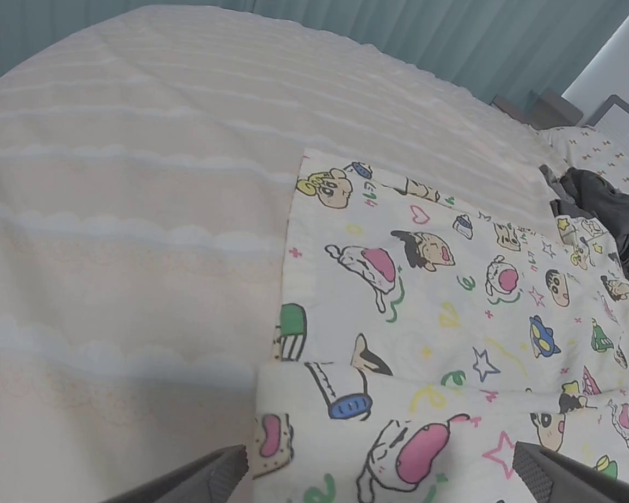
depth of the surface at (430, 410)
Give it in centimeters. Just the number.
10.7
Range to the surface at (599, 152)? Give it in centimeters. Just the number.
84.2
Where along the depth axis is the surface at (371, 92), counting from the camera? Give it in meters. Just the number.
0.474
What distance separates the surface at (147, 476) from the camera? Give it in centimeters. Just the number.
8.2
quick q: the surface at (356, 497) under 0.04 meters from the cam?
No.
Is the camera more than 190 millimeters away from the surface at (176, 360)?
No.
